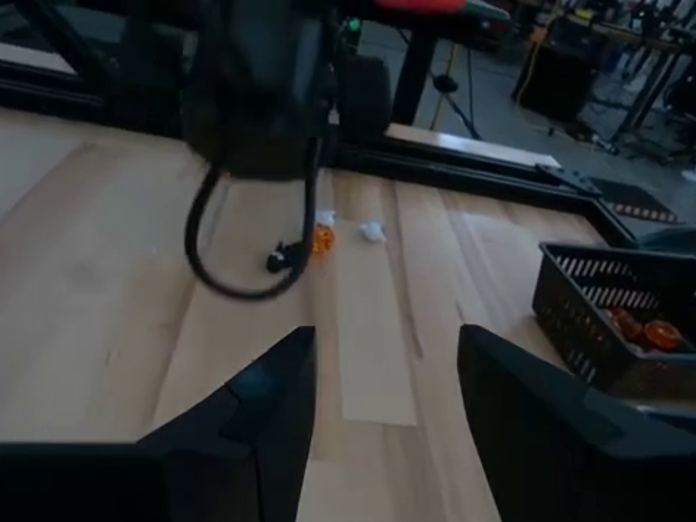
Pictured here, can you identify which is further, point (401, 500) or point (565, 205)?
point (565, 205)

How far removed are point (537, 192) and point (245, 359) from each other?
0.394 metres

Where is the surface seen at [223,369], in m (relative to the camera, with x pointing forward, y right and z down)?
(0.256, -0.067, 0.059)

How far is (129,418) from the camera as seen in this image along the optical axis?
0.724 feet

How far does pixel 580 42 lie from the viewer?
374.4 cm

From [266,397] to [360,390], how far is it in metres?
0.204

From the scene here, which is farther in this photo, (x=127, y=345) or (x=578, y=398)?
(x=127, y=345)

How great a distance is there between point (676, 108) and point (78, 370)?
15.235ft

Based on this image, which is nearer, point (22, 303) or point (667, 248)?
point (22, 303)

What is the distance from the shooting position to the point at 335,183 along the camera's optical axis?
0.473 metres

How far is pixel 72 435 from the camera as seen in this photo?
0.681 feet

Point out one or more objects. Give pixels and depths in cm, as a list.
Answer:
- trinkets [322, 239]: 36.9 cm

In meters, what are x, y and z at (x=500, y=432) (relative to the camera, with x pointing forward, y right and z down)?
(0.083, 0.027, 0.030)

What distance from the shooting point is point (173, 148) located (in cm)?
45.7

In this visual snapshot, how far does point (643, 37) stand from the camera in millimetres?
3648

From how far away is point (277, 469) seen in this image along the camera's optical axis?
7.0cm

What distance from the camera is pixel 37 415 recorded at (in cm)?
21.1
